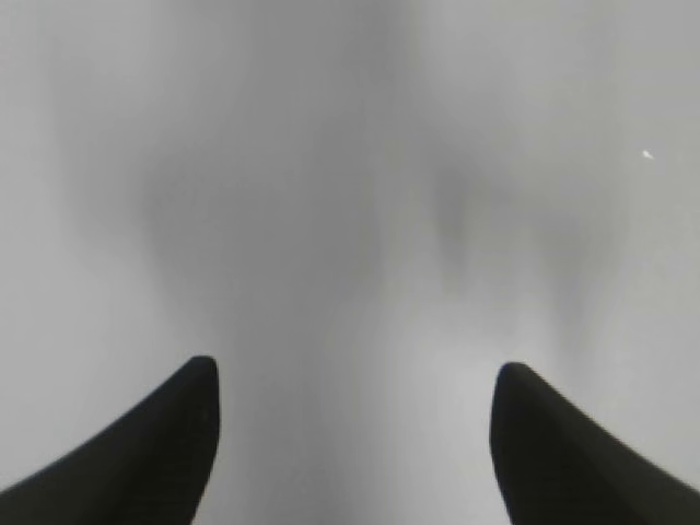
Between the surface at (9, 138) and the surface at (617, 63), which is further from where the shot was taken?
the surface at (9, 138)
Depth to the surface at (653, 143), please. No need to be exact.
7 inches
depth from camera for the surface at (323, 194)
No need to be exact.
7 inches
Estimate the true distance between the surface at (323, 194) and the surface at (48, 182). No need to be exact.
4 inches
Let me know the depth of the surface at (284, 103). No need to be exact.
7 inches
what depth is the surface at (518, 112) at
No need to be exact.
7 inches
